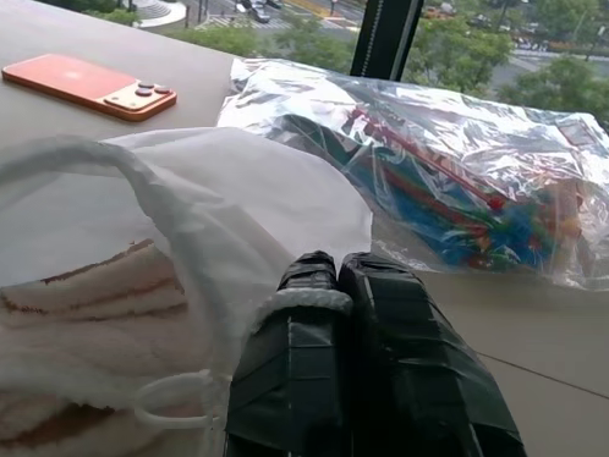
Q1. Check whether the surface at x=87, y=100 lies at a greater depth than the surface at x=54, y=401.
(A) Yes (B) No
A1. A

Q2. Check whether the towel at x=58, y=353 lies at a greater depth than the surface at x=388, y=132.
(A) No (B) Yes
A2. A

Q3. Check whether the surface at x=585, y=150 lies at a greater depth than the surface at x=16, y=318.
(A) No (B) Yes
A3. B

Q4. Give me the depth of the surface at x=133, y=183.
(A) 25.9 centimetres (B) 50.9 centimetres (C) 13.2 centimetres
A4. C

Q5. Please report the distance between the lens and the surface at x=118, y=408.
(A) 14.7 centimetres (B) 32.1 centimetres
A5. A

